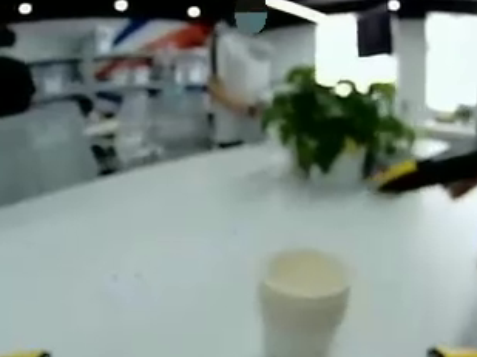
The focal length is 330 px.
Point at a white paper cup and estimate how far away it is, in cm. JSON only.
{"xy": [301, 306], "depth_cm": 21.3}
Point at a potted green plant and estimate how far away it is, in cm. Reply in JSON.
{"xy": [334, 125], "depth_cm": 69.4}
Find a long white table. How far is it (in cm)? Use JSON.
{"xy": [90, 297], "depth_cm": 40.3}
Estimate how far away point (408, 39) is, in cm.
436.7
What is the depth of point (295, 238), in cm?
55.2
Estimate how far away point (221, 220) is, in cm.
64.6
